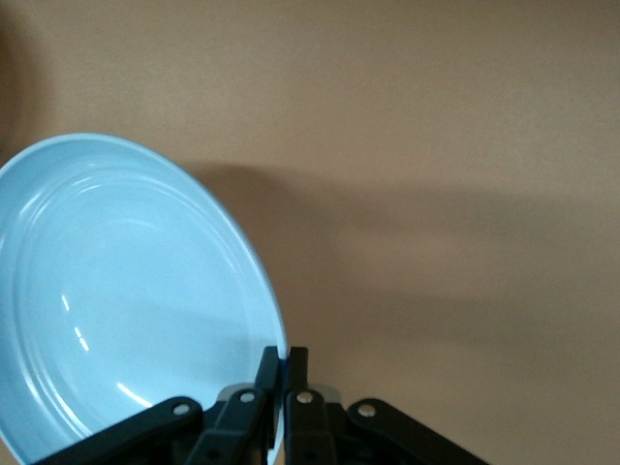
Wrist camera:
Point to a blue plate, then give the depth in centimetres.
(125, 300), 18 cm
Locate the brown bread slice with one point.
Not in the image.
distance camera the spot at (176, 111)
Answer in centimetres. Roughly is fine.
26
